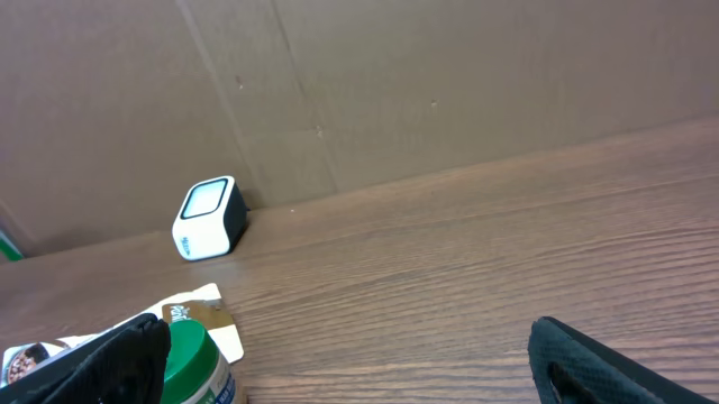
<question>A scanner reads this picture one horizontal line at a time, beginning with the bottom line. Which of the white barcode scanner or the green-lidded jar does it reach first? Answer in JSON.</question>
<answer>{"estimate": "the green-lidded jar"}</answer>
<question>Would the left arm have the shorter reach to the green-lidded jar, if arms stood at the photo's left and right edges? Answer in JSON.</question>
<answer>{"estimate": "yes"}</answer>
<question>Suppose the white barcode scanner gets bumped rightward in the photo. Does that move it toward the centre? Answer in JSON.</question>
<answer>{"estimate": "yes"}</answer>
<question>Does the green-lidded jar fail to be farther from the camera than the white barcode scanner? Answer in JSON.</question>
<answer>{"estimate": "yes"}</answer>
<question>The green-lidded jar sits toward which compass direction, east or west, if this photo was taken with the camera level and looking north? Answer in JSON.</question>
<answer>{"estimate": "west"}</answer>
